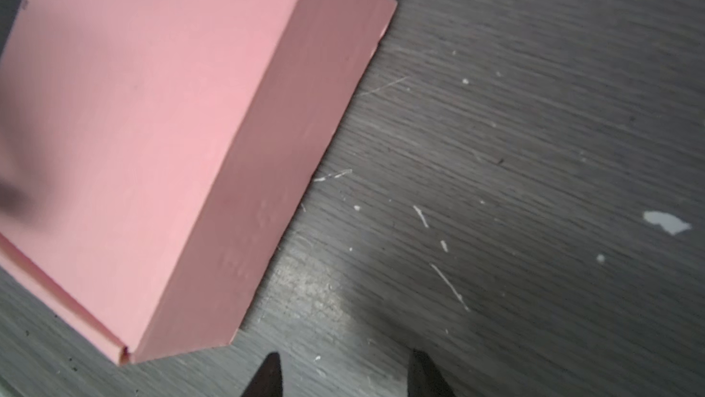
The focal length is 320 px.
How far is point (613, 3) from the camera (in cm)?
11.0
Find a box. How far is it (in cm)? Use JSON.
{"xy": [146, 92], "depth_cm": 10.5}
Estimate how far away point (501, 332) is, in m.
0.12
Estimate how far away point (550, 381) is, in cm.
11.4
